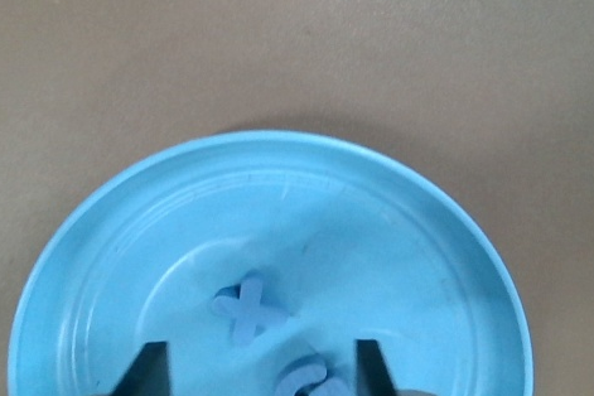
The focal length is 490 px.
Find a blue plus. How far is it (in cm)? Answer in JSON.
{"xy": [244, 307], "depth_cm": 19.5}
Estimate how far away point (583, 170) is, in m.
0.198
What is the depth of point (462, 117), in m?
0.195
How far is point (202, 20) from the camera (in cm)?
19.0
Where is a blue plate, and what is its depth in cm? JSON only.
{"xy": [356, 250], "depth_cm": 19.4}
